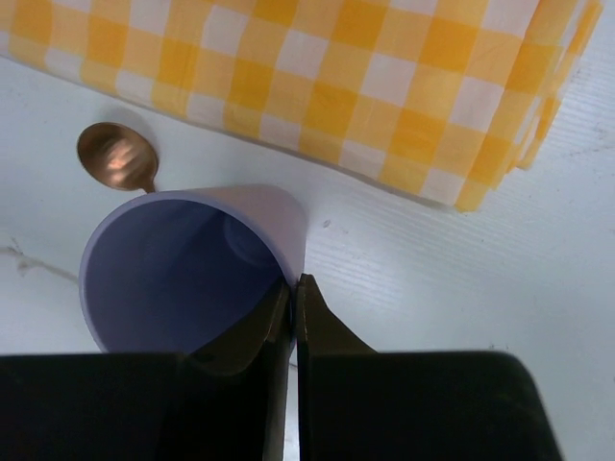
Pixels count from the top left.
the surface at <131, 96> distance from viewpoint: 10 inches
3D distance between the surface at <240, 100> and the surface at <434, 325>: 8 inches
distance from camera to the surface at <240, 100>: 9 inches
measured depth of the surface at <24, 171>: 11 inches
